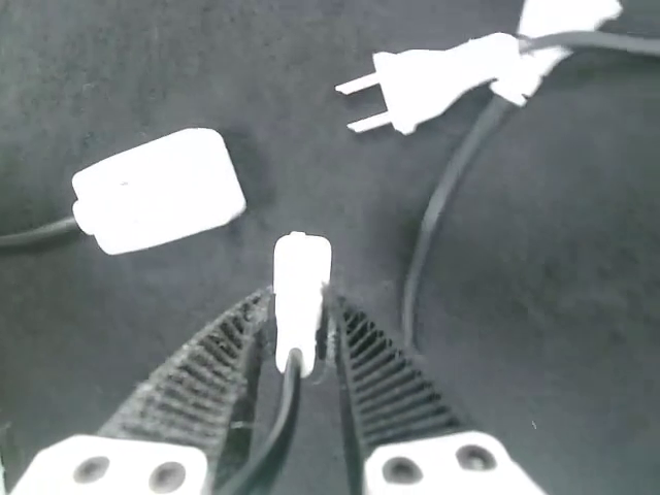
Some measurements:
Operator: What's the distance from my viewpoint to the white socket block seen at (159, 191)? Answer in a sentence.
Robot: The camera is 0.150 meters from the white socket block seen at (159, 191).
Operator: whether the loose two-prong plug seen at (433, 83) is farther from the viewer than the spot at (219, 255)
(yes/no)
Robot: No
Operator: Compare the depth of the spot at (65, 307) and the spot at (650, 110); which is closer to the camera? Answer in a sentence.
Robot: The spot at (650, 110) is nearer.
Operator: If I'm looking through this camera, how far away is the spot at (359, 149)? Tell me briefly.
Robot: Looks like 0.164 meters.
Operator: How far away does the spot at (35, 73) sit from the point where this was shot? Tell me briefly.
Robot: Looks like 0.164 meters.
